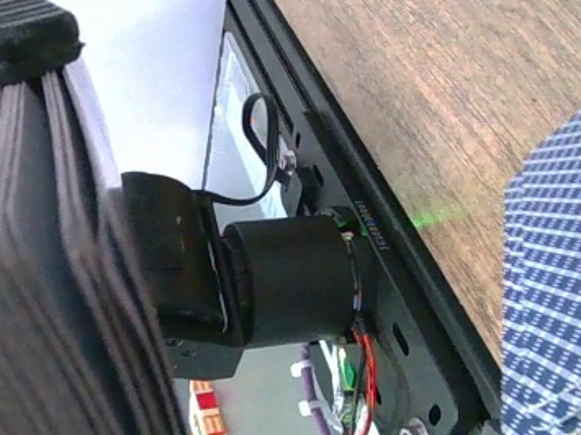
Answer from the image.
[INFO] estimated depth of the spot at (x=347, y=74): 13.2 in
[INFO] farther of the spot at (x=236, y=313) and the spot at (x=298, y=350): the spot at (x=298, y=350)
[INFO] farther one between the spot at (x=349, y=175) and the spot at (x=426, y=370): the spot at (x=349, y=175)
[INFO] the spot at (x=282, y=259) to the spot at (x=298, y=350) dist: 6.2 in
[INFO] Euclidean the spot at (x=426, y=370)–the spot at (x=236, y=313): 3.2 in
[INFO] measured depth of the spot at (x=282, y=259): 11.4 in
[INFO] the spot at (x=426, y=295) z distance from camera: 10.9 in
